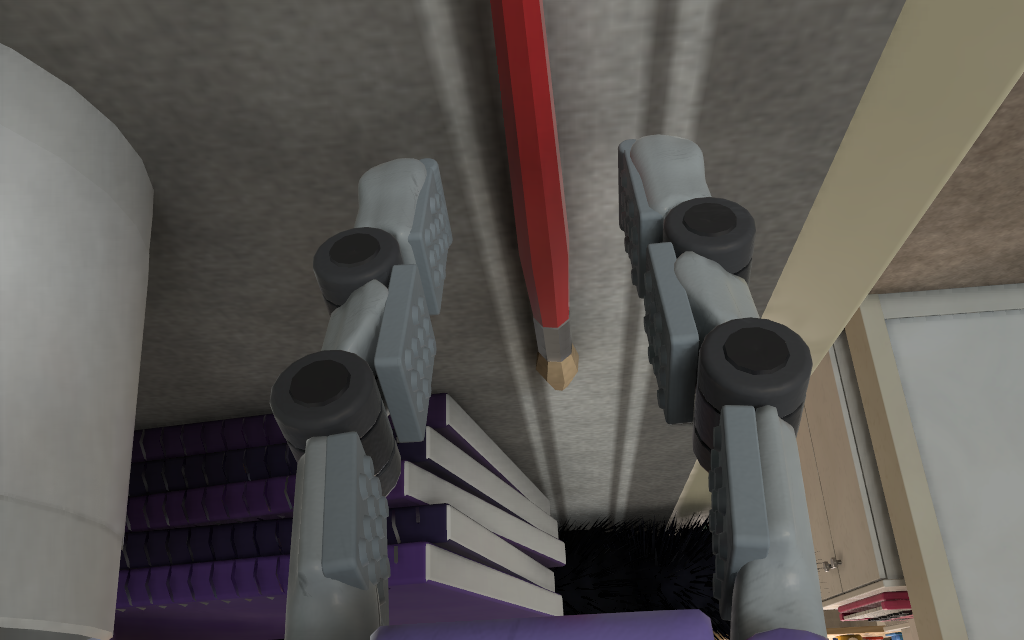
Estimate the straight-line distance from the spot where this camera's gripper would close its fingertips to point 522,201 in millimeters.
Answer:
29

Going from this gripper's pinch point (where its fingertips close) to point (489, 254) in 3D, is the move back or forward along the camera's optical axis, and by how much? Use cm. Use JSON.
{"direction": "forward", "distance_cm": 6.4}

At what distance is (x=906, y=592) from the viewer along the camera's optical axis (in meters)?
2.126

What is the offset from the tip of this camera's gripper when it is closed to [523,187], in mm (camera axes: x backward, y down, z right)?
(-22, -12, -1)

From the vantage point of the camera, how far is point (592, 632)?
2.49 inches

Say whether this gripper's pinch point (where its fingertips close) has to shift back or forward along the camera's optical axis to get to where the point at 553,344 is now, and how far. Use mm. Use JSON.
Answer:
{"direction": "forward", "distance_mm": 91}

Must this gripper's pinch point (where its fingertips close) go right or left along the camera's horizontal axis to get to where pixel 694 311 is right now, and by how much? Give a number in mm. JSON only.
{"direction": "right", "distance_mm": 20}

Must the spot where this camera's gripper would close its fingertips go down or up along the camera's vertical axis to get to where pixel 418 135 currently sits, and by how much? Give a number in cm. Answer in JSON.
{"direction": "up", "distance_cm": 2.2}

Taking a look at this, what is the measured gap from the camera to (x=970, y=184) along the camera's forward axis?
5.575 feet

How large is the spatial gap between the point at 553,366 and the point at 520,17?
0.135m

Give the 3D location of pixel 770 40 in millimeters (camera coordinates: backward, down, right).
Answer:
(-133, -47, 43)

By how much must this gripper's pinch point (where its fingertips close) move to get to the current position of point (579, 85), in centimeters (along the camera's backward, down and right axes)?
(-1.1, -2.8, 0.8)

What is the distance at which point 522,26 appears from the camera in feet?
0.380

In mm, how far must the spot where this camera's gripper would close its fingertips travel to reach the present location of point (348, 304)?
34

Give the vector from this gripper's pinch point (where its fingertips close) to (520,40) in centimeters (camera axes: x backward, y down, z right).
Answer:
(1.1, -2.8, -0.2)

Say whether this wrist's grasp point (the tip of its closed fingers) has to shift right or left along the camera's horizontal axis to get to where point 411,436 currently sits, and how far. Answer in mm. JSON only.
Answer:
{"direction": "left", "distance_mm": 17}

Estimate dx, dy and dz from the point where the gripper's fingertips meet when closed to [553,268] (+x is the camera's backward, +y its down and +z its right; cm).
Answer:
(-4.9, 0.2, 0.6)

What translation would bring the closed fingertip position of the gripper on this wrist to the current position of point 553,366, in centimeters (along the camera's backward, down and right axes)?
(-10.6, 2.7, 0.9)
